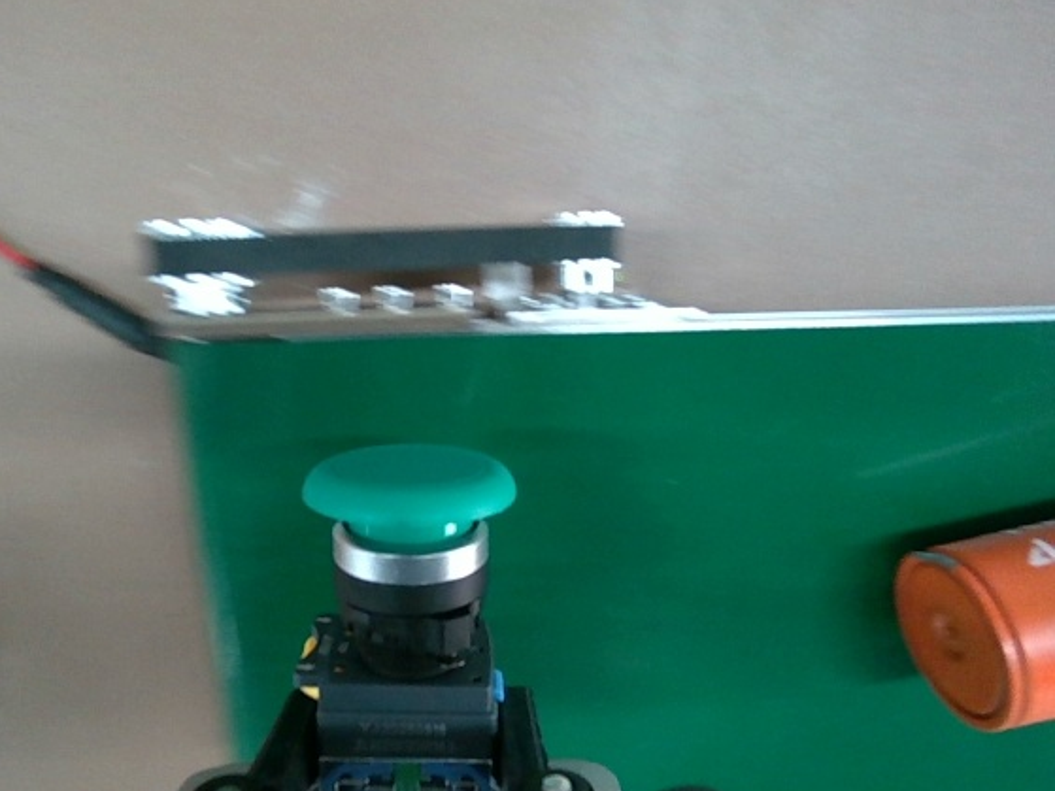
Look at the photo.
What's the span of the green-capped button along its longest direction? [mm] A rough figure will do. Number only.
39
